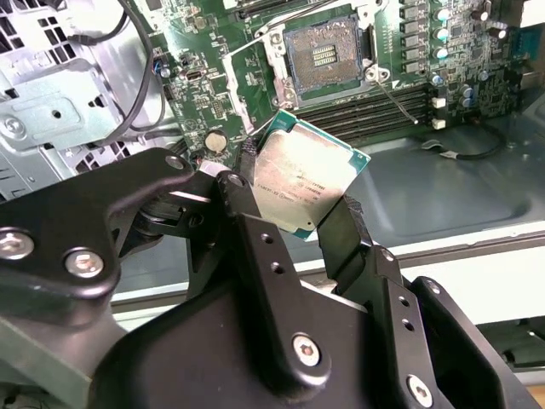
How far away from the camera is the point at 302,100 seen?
300 millimetres

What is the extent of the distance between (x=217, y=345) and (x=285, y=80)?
258 mm

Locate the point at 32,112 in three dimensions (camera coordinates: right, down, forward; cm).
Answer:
(-16.3, -6.1, 22.7)

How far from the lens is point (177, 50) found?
279 millimetres

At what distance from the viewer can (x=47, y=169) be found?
253 mm

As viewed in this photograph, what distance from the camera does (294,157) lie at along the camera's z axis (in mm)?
149

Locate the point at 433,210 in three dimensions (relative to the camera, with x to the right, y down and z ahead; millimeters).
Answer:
(115, 6, 238)

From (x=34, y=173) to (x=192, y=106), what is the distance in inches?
5.41

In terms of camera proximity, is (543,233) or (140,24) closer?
(543,233)

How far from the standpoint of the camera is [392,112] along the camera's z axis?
303mm

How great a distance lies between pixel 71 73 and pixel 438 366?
0.25 meters

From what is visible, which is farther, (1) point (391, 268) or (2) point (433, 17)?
(2) point (433, 17)

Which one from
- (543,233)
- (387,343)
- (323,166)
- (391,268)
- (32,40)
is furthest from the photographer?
(32,40)

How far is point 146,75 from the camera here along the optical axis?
25.8 centimetres

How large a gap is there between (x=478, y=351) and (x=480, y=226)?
0.481 ft

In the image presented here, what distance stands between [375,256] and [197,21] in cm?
23.7

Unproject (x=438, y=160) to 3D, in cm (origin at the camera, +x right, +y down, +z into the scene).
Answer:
(14.3, -3.5, 28.5)

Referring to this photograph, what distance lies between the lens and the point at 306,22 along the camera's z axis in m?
0.26

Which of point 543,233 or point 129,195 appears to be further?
point 543,233

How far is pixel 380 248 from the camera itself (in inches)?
4.97

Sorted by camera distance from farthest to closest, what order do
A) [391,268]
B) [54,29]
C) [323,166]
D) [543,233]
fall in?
[54,29] > [543,233] > [323,166] > [391,268]

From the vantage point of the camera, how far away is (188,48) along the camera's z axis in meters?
0.28
